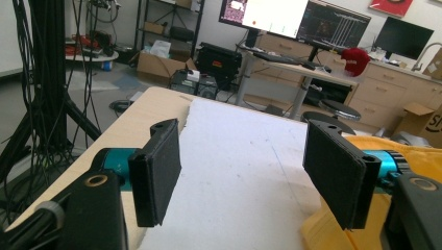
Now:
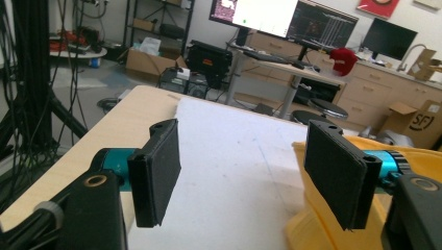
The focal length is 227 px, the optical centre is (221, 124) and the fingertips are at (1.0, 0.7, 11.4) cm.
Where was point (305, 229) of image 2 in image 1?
[323, 229]
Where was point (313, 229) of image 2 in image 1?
[331, 229]
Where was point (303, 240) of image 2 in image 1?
[321, 240]
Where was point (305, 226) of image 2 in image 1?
[323, 226]
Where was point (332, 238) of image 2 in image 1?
[351, 238]
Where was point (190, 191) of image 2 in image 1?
[205, 190]
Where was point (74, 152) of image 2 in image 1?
[90, 153]
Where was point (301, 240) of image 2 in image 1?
[319, 240]
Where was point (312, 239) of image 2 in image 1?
[330, 239]
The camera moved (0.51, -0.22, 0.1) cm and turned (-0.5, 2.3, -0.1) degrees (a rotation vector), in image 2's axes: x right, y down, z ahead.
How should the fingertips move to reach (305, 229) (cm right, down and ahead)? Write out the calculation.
In image 1: (323, 229)
Lens distortion: small
With the camera's turn undone = (323, 229) rotated by (0.5, -2.3, 0.1) degrees = (312, 225)
Shift in x = 312 - 305 = 7 px, too small to triangulate
Estimated depth ~ 16.2 cm
Right of the camera = (x - centre x) * depth / focal length = (305 - 221) * 16.2 / 227 = 6.0 cm
Down from the camera = (y - centre y) * depth / focal length = (229 - 124) * 16.2 / 227 = 7.5 cm
From the fingertips = (right, down, depth) - fingertips = (6.0, 7.5, 16.2) - (1.0, 0.7, 11.4) = (5.0, 6.8, 4.8) cm
Between the fingers? no
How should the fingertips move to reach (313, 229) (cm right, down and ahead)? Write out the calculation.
In image 1: (331, 229)
Lens distortion: small
With the camera's turn undone = (331, 229) rotated by (0.5, -2.3, 0.1) degrees = (319, 225)
Shift in x = 319 - 313 = 6 px, too small to triangulate
Estimated depth ~ 15.7 cm
Right of the camera = (x - centre x) * depth / focal length = (313 - 221) * 15.7 / 227 = 6.4 cm
Down from the camera = (y - centre y) * depth / focal length = (229 - 124) * 15.7 / 227 = 7.3 cm
From the fingertips = (right, down, depth) - fingertips = (6.4, 7.3, 15.7) - (1.0, 0.7, 11.4) = (5.4, 6.6, 4.3) cm
Between the fingers? no
